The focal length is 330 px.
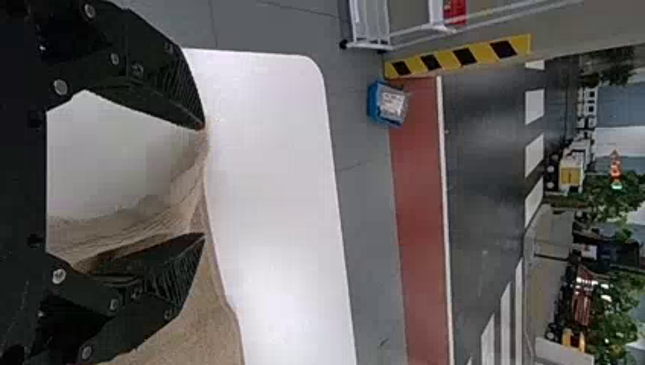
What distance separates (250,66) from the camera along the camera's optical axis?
368 mm

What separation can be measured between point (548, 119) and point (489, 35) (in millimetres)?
7097

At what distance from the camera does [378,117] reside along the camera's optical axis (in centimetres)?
195.6

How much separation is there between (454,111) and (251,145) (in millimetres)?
3049

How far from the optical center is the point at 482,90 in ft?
12.270

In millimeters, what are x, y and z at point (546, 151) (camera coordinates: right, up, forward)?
(5077, 675, 7397)

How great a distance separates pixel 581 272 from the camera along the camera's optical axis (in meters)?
9.526

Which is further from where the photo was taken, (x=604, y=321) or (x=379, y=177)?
(x=604, y=321)

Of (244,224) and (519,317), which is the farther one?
(519,317)

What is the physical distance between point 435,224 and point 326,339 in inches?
97.00

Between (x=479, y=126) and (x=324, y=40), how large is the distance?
266.9 cm

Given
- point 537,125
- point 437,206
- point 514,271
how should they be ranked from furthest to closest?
point 537,125
point 514,271
point 437,206

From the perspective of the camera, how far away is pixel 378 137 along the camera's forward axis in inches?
81.96

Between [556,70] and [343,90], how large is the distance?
8607mm

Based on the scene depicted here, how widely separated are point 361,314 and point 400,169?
1005 mm

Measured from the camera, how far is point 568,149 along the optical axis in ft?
27.791

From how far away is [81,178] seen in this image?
254 mm

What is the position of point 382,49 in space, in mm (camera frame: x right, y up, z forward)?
(375, 824, 2054)

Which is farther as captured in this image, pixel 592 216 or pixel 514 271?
pixel 592 216

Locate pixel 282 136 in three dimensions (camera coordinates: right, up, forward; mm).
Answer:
(-50, 56, 408)

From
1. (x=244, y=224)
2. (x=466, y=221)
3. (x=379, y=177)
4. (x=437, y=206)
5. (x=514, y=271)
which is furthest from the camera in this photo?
(x=514, y=271)

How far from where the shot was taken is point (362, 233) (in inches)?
78.49

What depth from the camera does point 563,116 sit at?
8.968 meters
